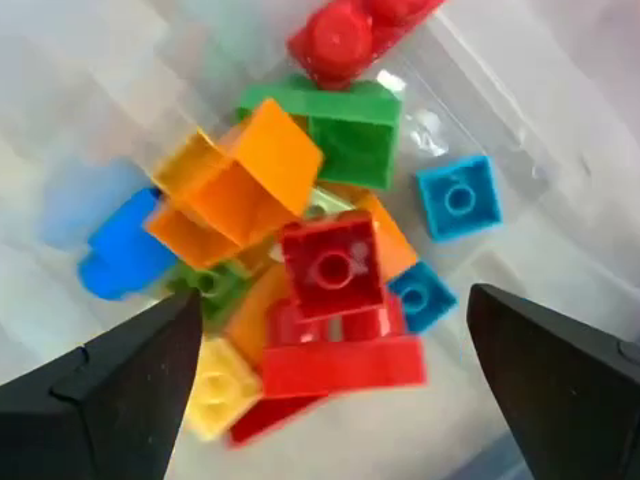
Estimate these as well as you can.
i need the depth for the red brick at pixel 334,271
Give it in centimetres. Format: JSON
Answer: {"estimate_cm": 15.1}
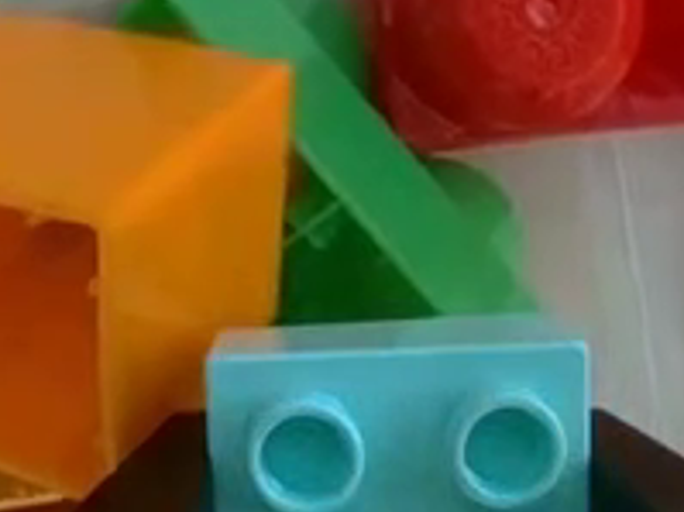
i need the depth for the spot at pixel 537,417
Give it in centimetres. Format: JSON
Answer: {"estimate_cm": 8.8}
